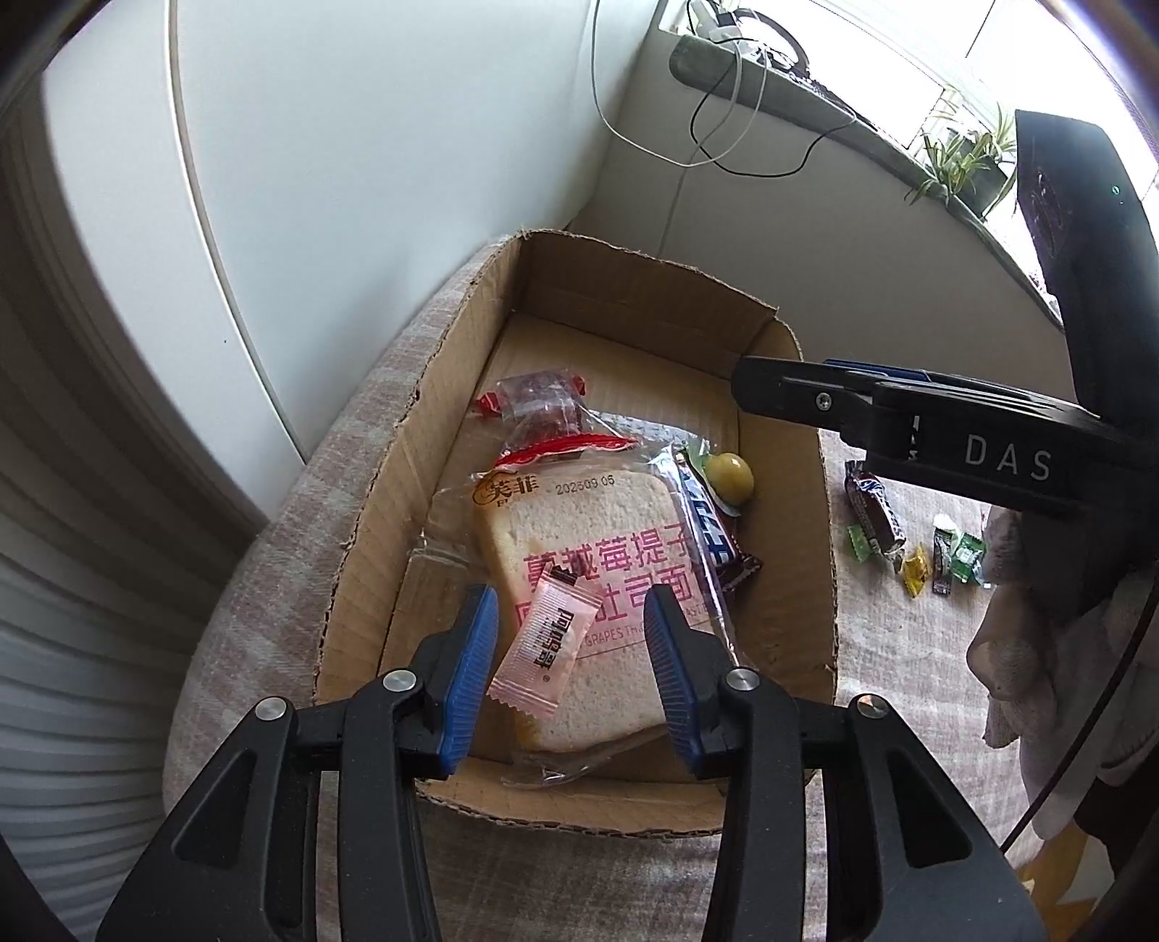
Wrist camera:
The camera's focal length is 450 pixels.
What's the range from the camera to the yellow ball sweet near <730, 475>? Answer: 216 mm
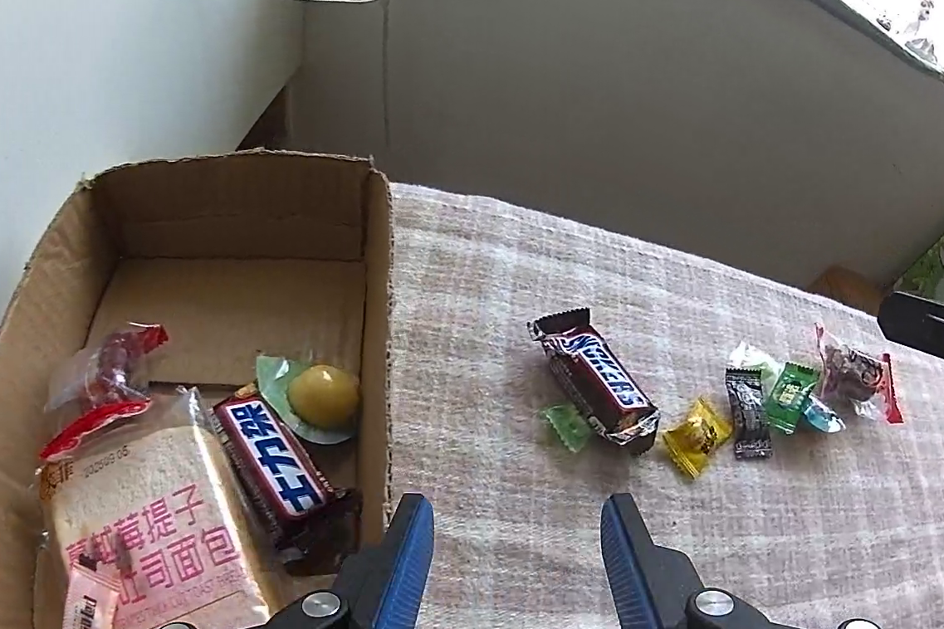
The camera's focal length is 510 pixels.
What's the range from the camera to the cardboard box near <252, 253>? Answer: 240 mm
